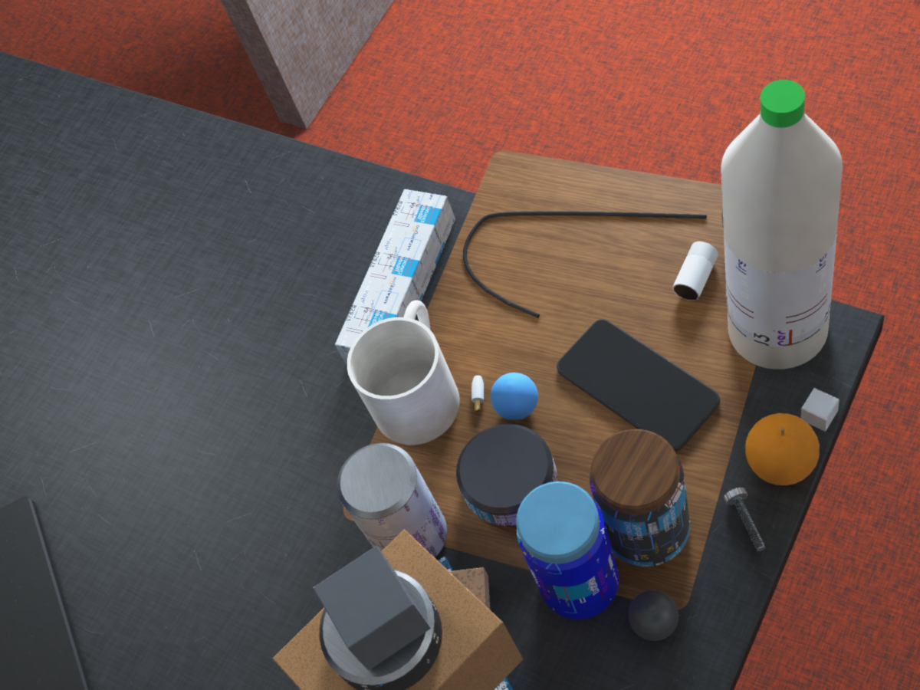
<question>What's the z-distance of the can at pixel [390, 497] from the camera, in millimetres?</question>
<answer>It's about 984 millimeters away.</answer>
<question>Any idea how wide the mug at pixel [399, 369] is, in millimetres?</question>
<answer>Looks like 78 millimeters.</answer>
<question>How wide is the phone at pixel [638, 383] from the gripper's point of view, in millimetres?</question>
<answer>Looks like 69 millimeters.</answer>
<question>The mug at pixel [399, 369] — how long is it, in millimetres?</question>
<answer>About 118 millimeters.</answer>
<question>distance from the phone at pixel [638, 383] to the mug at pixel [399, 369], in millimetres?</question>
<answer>Looks like 225 millimeters.</answer>
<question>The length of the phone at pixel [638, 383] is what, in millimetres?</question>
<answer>About 141 millimeters, I think.</answer>
